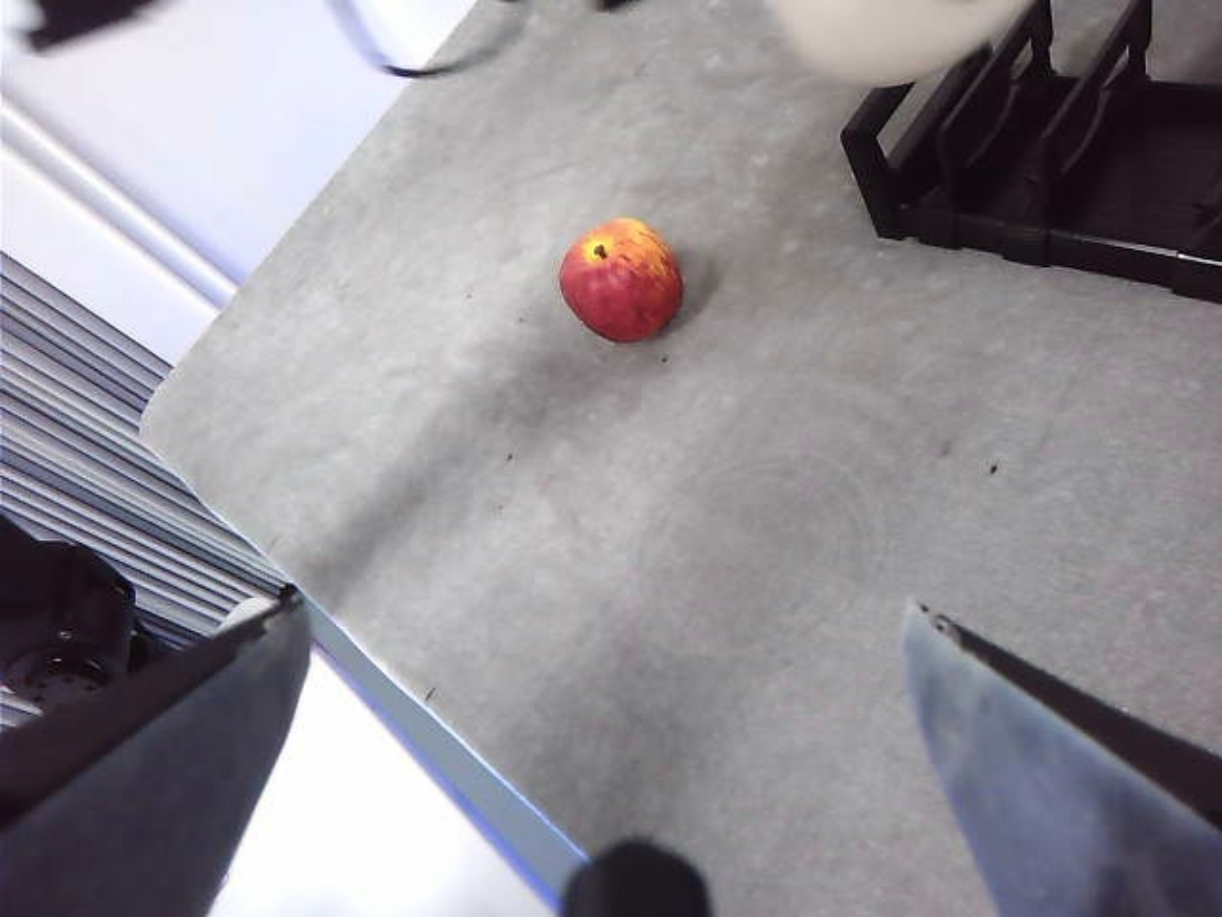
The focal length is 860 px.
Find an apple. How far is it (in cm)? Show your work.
Pixel: (621, 281)
Edge pixels: (582, 239), (665, 323)
Apparent size = sqrt((665 - 582)^2 + (323 - 239)^2) = 118 px
Physical size ≈ 7.4 cm
Distance = focal length * physical size / apparent size = 860 * 7.4 / 118 = 53.9 cm
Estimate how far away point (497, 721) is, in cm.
46.9
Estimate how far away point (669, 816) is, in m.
0.40
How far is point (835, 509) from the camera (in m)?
0.43
